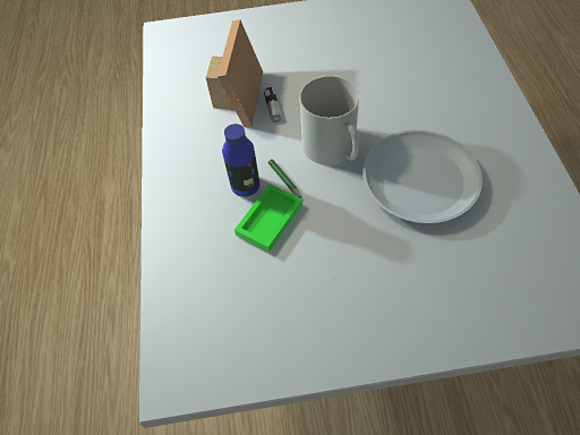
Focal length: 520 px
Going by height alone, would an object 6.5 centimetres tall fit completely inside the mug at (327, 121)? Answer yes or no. yes
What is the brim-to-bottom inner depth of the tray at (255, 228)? 0.9 centimetres
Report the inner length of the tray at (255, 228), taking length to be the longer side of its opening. 8.5 centimetres
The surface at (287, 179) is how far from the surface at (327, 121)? 12.1 centimetres
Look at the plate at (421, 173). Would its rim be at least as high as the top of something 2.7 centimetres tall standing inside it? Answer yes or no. no
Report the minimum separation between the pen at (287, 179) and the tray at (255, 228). 0.6 centimetres
